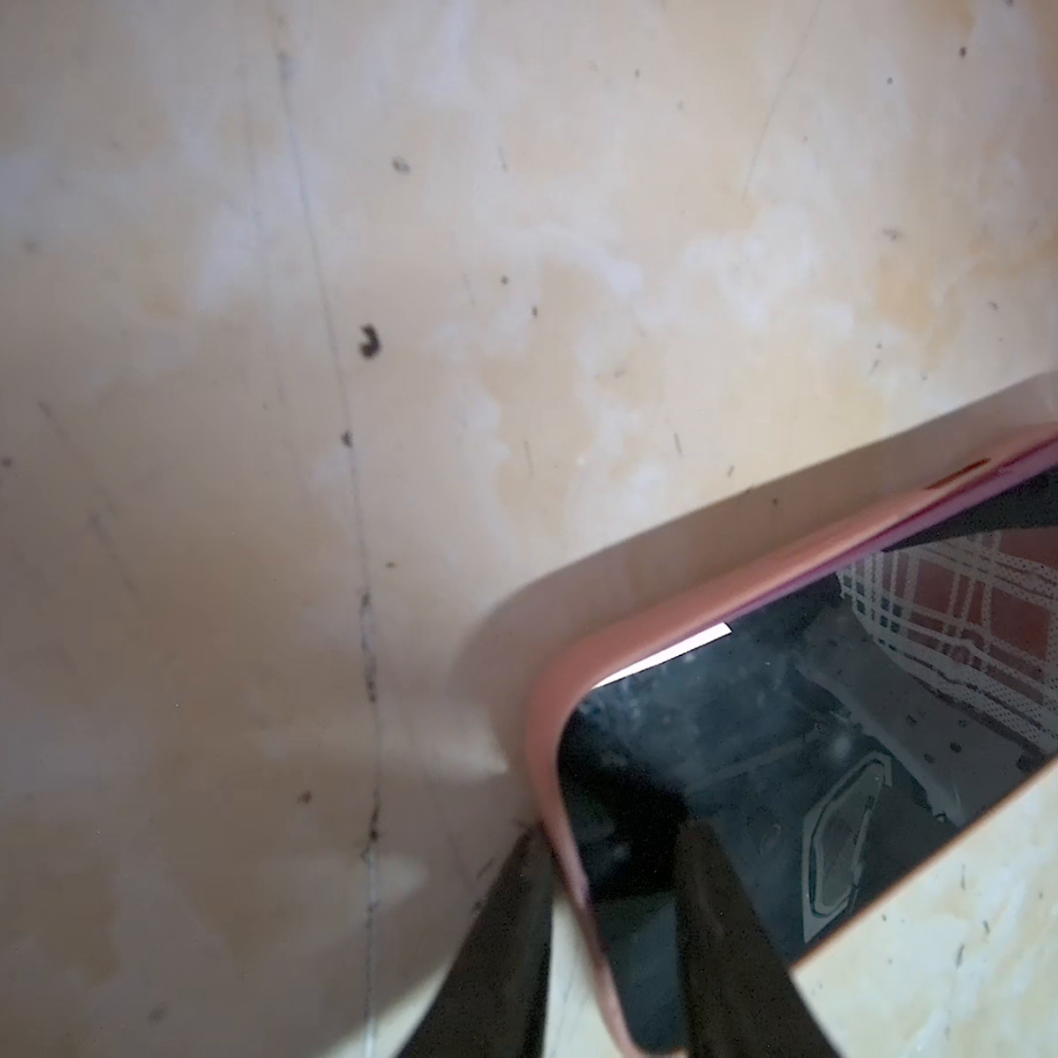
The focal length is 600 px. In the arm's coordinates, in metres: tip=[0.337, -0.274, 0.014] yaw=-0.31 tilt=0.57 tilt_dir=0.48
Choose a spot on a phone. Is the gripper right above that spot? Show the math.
Phone: pixel (844, 696)
Spot straight below the gripper: (608, 867)
Offset right in the image: about 0.046 m
Offset up in the image: about 0.020 m
Image right, in the arm's axes = (cos(yaw), sin(yaw)) = (cos(-0.31), sin(-0.31)) = (0.952, -0.305)
Image up, in the arm's axes = (-sin(yaw), cos(yaw)) = (0.305, 0.952)
Move = offset right * image right + offset up * image up = 0.046 * (0.952, -0.305) + 0.020 * (0.305, 0.952) = (0.050, 0.005) m
Target = tip + move = (0.337, -0.274) + (0.050, 0.005) = (0.387, -0.269) m
Distance to move = sqrt(0.050^2 + 0.005^2) = 0.050 m
Lined up (within 0.02 m)? 0.050 >= 0.02, so no
